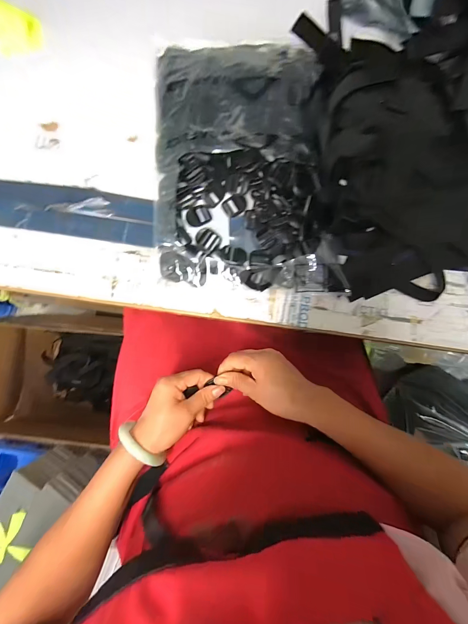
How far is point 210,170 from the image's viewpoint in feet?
1.323

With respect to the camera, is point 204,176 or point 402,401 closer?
point 204,176

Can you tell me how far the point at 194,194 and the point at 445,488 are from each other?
0.482m

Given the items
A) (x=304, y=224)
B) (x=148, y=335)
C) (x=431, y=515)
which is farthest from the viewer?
(x=148, y=335)

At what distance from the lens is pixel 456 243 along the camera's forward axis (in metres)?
0.401

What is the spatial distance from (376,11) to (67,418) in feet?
4.605

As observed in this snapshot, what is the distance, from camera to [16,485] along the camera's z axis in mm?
748

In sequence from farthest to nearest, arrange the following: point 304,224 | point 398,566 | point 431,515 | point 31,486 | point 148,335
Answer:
1. point 31,486
2. point 148,335
3. point 304,224
4. point 431,515
5. point 398,566

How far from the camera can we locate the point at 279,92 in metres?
0.393

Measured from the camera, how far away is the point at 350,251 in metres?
0.407

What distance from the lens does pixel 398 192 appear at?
0.376 metres

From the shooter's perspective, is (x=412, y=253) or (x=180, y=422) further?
(x=412, y=253)

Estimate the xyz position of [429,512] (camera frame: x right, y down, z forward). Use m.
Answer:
(0.210, 0.216, 0.287)

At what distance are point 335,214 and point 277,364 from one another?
0.743 feet

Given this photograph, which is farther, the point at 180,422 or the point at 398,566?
the point at 180,422

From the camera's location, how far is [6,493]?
2.437ft

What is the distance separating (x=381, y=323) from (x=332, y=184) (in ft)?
0.700

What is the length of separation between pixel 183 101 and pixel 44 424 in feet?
3.611

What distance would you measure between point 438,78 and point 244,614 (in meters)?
0.574

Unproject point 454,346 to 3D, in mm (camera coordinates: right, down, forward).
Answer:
(332, 52, 403)

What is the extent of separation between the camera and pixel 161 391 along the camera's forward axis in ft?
1.088

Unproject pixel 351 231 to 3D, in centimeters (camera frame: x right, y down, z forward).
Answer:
(17.4, -12.0, 39.7)

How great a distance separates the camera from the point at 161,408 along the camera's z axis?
0.327 metres
